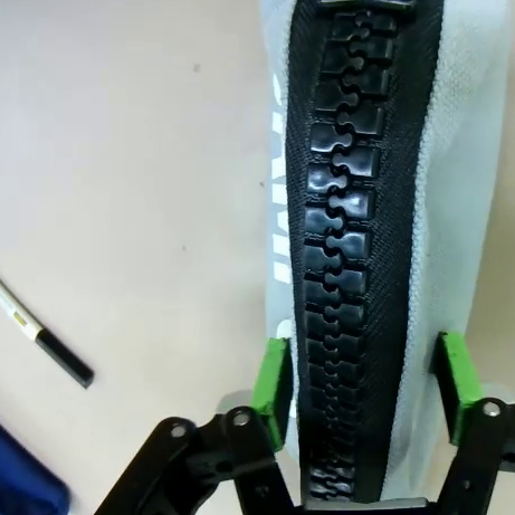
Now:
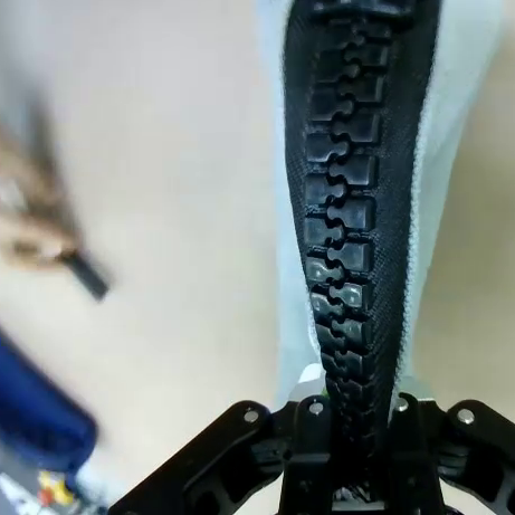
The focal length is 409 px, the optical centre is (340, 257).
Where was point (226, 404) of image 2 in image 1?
hidden
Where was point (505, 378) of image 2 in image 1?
hidden
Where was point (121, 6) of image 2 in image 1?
[72, 59]
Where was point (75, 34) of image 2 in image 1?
[25, 88]
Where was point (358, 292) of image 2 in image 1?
moved
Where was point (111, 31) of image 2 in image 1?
[61, 89]
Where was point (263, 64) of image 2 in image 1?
[230, 139]
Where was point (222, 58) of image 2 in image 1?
[184, 130]
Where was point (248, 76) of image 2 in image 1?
[213, 153]
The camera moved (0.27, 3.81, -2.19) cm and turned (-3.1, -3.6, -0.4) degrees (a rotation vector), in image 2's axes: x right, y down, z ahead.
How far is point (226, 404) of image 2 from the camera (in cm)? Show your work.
Match in image 1: hidden, so can't triangulate
Depth by eye ≈ 28.7 cm
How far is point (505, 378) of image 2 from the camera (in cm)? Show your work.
Match in image 1: hidden, so can't triangulate
Depth by eye ≈ 23.1 cm
